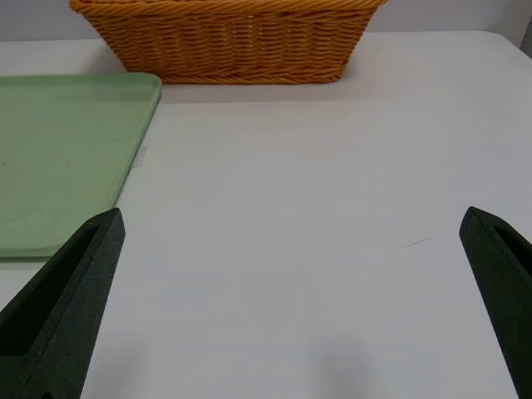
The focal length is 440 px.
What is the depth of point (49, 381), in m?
0.07
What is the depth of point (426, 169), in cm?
33.4
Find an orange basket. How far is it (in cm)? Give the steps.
Location: (203, 39)
Opposite edges: (104, 39), (359, 39)
Size in the image = 359 − 104 = 255 px
Real size ≈ 24.3 cm
Depth = focal length × real size / size in the image = 440 × 24.3 / 255 = 41.9 cm
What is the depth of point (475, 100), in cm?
42.2
